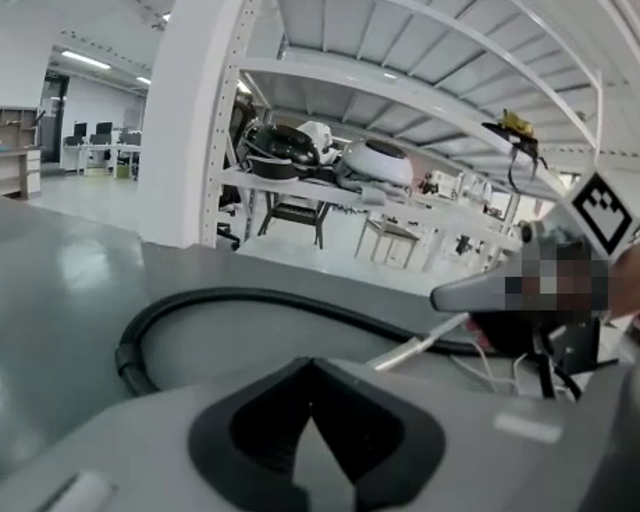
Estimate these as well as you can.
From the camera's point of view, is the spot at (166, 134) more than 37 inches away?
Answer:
no
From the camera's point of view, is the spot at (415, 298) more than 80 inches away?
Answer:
no
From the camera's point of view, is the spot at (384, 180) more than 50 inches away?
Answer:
no
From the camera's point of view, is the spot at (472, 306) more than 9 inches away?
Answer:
no
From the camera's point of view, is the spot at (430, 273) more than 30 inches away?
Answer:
yes
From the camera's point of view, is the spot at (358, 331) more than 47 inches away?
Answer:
no
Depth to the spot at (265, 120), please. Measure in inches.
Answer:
45.0 inches
